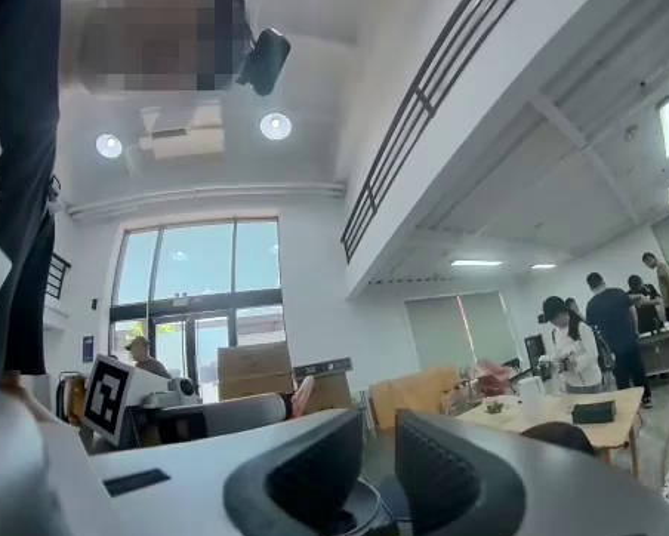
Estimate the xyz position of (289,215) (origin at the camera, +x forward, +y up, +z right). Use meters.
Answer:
(4.710, 1.084, -0.938)

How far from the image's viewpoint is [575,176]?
1.623 m

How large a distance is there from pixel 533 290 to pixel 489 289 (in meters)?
1.513

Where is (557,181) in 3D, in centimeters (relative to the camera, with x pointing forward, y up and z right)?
(173.9, 111.7, 243.5)

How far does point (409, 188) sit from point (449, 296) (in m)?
3.399

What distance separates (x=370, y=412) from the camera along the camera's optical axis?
123.40 inches

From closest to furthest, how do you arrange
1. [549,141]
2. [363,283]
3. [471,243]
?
[549,141]
[471,243]
[363,283]

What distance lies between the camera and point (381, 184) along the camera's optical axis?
286.0 cm

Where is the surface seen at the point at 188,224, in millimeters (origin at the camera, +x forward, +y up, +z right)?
(4557, 974, -3099)

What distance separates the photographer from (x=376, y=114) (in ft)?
10.377

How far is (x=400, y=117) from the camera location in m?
2.263

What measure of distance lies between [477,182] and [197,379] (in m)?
4.844

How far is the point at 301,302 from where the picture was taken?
4.002 metres

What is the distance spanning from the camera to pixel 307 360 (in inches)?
141.51

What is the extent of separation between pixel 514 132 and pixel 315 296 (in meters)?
3.643

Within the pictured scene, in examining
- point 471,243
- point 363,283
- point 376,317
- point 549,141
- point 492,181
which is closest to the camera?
point 549,141

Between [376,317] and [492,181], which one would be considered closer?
[492,181]

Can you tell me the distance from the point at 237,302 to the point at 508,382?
5.242 meters

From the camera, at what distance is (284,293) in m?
4.031

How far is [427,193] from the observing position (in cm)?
172.6

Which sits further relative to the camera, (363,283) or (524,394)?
(363,283)

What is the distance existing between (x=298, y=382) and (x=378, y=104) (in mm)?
4028

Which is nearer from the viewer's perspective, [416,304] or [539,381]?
[539,381]
